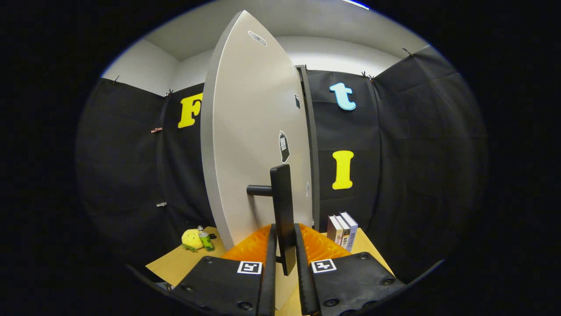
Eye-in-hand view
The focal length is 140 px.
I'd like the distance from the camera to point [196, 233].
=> approximately 56.9 centimetres
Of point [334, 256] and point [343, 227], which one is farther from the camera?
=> point [343, 227]
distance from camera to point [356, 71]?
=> approximately 81.5 centimetres
